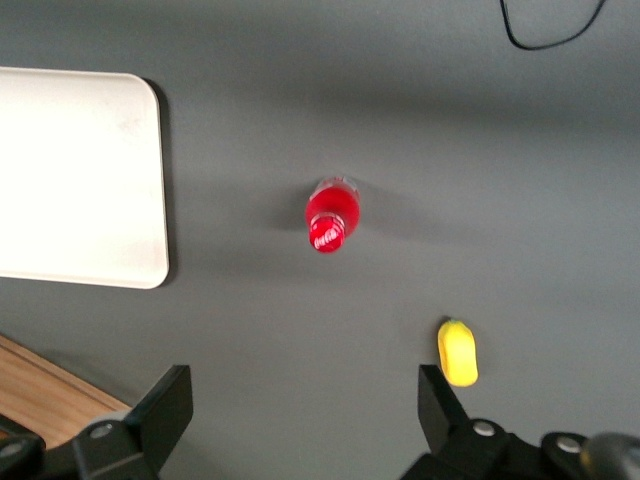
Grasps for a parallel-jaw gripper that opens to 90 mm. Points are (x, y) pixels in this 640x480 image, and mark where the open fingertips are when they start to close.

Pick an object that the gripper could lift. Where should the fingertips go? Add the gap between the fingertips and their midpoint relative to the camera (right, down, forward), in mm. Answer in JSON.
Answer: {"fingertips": [[431, 350], [477, 346]], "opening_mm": 59, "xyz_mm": [168, 140, 496]}

